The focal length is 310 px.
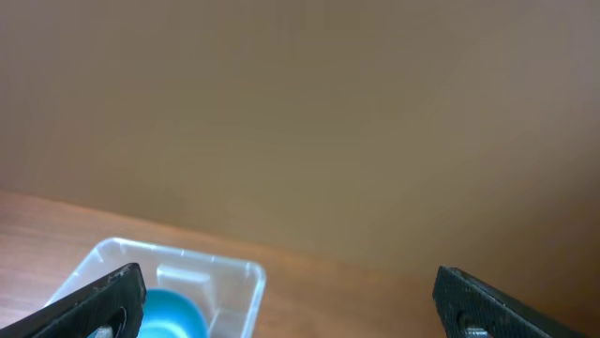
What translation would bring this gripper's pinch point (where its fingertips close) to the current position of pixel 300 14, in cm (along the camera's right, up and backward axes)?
(0.4, 22.7, -28.5)

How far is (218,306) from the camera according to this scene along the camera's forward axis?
1.721ft

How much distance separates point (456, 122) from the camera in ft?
1.388

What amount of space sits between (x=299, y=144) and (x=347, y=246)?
9.86 inches

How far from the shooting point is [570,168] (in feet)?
1.409

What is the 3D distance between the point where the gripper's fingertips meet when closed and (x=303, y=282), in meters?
0.542

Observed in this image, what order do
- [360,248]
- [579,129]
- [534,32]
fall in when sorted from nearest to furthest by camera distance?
[534,32]
[579,129]
[360,248]

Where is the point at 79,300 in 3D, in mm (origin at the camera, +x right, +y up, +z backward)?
(-49, -30, -67)

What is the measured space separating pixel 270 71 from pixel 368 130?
0.169 meters

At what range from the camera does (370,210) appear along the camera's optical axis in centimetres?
54.9

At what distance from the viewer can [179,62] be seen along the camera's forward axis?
45.1cm

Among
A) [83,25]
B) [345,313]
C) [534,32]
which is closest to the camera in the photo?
[534,32]

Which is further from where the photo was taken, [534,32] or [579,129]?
[579,129]

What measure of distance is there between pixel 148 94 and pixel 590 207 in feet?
2.345

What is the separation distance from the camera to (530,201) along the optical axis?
47.5cm

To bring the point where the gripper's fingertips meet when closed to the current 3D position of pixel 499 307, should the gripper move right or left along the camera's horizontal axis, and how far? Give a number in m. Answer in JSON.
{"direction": "right", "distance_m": 0.046}

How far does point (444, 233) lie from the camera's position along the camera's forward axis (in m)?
0.546

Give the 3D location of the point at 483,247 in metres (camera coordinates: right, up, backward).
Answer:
(0.338, -0.144, -0.547)

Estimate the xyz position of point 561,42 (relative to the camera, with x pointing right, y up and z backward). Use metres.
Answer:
(0.300, 0.142, -0.343)

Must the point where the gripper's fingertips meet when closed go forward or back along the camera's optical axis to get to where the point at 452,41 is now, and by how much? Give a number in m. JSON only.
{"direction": "forward", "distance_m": 0.269}

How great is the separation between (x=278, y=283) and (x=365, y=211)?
22.1 centimetres

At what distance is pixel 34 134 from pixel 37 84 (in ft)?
0.443

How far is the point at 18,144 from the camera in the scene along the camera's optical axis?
24.90 inches

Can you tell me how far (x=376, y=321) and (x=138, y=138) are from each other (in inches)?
21.58

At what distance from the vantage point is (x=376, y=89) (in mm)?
418

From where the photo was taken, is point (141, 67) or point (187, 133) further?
point (187, 133)

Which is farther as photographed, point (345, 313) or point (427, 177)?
point (345, 313)
